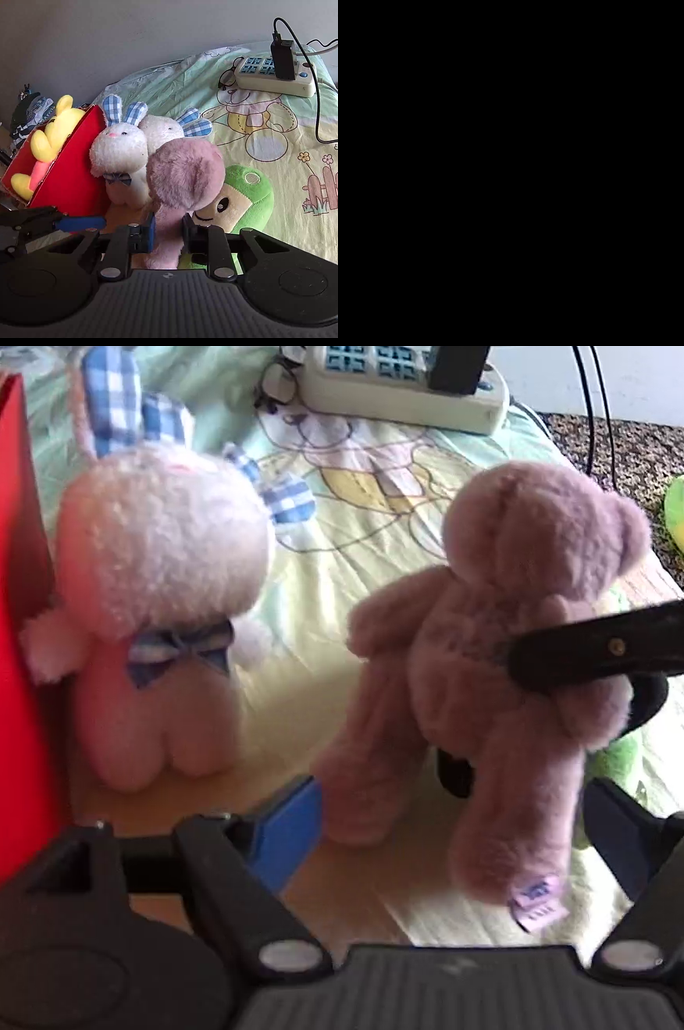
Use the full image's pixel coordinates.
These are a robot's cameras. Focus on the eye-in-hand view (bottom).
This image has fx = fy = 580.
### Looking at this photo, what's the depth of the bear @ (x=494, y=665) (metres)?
0.173 metres

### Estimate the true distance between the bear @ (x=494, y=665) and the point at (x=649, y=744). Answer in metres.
0.158 metres

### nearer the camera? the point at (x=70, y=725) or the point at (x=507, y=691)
the point at (x=507, y=691)

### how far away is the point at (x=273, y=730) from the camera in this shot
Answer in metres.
0.258 metres

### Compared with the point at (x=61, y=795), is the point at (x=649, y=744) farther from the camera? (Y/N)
Y

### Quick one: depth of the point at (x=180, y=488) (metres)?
0.173 metres

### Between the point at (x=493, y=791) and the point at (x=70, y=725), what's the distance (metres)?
0.184 metres

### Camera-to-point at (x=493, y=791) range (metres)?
0.170 metres

